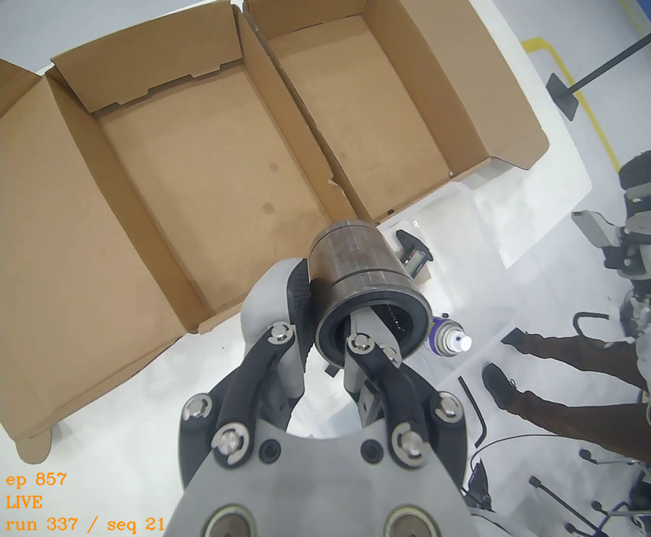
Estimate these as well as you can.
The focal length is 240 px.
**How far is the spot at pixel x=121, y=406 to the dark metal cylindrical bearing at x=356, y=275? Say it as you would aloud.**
Thirteen inches

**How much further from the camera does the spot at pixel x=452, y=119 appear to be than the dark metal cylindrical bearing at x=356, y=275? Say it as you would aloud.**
Nine inches

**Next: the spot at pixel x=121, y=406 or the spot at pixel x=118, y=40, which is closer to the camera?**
The spot at pixel x=118, y=40

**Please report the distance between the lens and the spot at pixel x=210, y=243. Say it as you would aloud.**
Twelve inches

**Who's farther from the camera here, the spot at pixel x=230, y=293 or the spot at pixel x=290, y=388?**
The spot at pixel x=230, y=293

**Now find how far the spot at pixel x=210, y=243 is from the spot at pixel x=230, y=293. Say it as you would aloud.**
Three inches

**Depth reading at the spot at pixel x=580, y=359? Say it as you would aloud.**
Thirty-six inches

